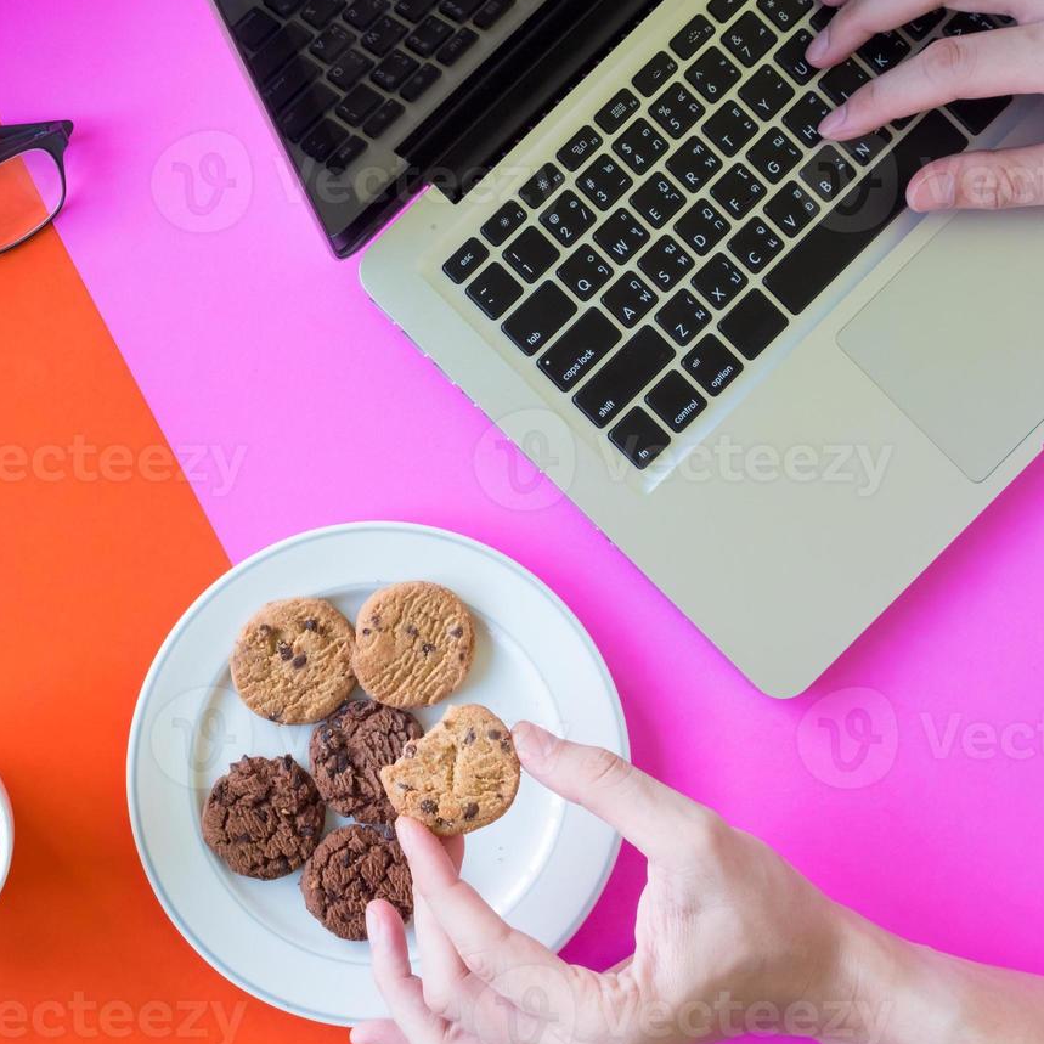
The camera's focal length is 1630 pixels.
Need depth of the dark chocolate cookie @ (263, 817) from the camera. Measure in millimetres. Use a full sentence. -> Relative to the camera, the dark chocolate cookie @ (263, 817) sits at a depth of 548 mm.
Distance of the chocolate chip cookie @ (456, 773) from the lens, in millimetres? Use a full sentence. -> Looking through the camera, the chocolate chip cookie @ (456, 773) is about 540 mm away.
distance camera the black keyboard key @ (859, 215)
Measure in millimetres. Use a full sentence. -> The black keyboard key @ (859, 215) lies at roughly 556 mm from the camera.
how far away is the black keyboard key @ (859, 215) from pixel (429, 682)
Measure in millimetres. Use a full sentence. -> As the crow flies, pixel (429, 682) to the black keyboard key @ (859, 215) is 216 mm.
